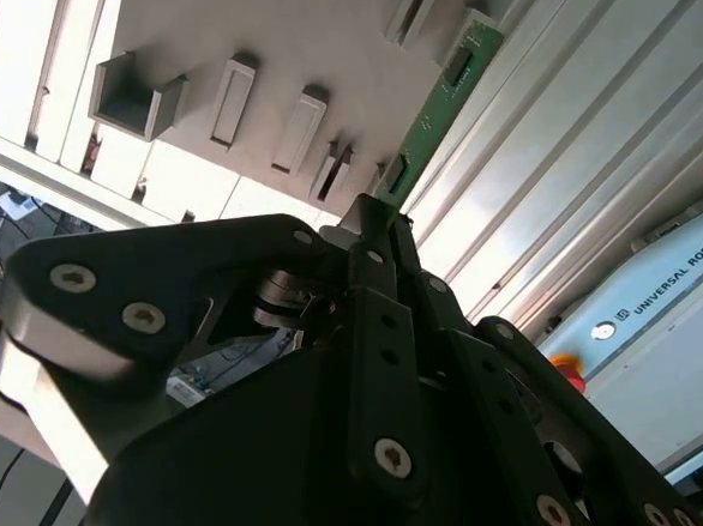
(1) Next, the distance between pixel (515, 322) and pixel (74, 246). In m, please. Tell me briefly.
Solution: The estimated distance from pixel (74, 246) to pixel (515, 322) is 0.38 meters.
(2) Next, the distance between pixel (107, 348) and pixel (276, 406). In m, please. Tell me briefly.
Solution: The estimated distance from pixel (276, 406) to pixel (107, 348) is 0.03 meters.
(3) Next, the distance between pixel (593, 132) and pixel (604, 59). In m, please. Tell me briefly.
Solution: The estimated distance from pixel (604, 59) to pixel (593, 132) is 0.05 meters.
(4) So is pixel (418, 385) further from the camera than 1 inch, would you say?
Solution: Yep.
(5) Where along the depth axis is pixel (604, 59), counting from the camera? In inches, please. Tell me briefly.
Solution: From the lens, pixel (604, 59) is about 11 inches away.
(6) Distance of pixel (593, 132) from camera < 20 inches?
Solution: Yep.
